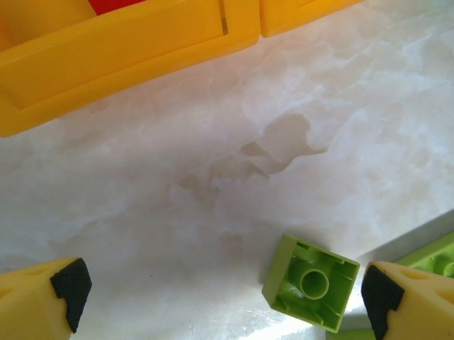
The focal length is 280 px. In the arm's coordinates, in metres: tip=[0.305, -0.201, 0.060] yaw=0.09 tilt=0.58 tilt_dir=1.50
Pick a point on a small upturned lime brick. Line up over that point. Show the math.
Small upturned lime brick: pixel (312, 290)
Where the gripper would land: (214, 251)
Error right in the image ≈ 0.044 m
Error up in the image ≈ -0.015 m
Image right, in the arm's axes = (cos(yaw), sin(yaw)) = (cos(0.09), sin(0.09)) = (0.996, 0.090)
Image up, in the arm's axes = (-sin(yaw), cos(yaw)) = (-0.090, 0.996)
Move = error right × image right + error up × image up = 0.044 × (0.996, 0.090) + (-0.015) × (-0.090, 0.996) = (0.045, -0.011) m
Goal = tip + move = (0.305, -0.201) + (0.045, -0.011) = (0.350, -0.212) m
Distance to move = √(0.045² + (-0.011)²) = 0.046 m
Lined up before the move (within 0.02 m)? 0.046 ≥ 0.02, so no
